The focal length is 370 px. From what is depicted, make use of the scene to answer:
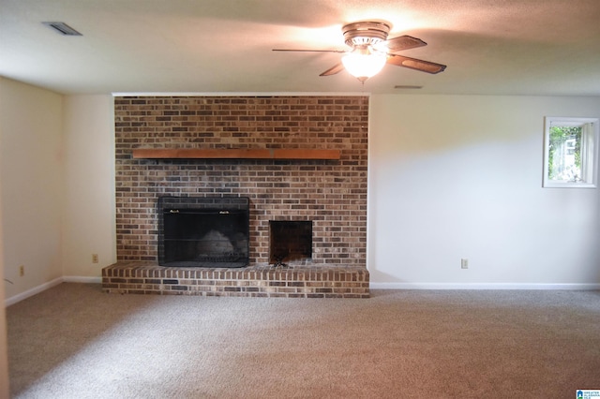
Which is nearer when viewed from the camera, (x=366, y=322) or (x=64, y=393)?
(x=64, y=393)

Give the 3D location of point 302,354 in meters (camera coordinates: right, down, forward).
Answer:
(0.02, 1.17, 2.81)

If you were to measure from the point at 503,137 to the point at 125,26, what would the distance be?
4.08m

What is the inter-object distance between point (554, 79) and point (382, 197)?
6.66 ft

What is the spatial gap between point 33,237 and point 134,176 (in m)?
1.25

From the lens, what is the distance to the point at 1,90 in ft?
12.1

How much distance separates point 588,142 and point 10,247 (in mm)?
6591

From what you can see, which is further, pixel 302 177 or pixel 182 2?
pixel 302 177

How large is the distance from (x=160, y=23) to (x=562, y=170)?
467 cm

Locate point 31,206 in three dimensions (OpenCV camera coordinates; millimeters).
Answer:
(-2963, 78, 4121)

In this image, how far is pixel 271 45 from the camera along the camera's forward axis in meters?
2.62

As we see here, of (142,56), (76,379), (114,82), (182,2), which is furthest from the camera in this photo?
(114,82)

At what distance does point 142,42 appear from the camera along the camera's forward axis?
8.55 ft

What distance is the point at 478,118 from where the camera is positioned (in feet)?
14.4

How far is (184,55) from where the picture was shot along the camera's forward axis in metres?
2.91

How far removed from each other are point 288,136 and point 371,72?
2.17 meters

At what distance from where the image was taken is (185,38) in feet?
8.27

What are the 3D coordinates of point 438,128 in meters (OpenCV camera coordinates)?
(1.63, -0.83, 4.40)

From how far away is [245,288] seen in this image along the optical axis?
4125mm

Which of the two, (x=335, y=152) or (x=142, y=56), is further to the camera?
(x=335, y=152)

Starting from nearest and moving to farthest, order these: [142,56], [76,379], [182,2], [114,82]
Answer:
[182,2] → [76,379] → [142,56] → [114,82]

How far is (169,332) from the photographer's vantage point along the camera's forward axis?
320cm

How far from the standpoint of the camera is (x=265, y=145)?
14.4ft
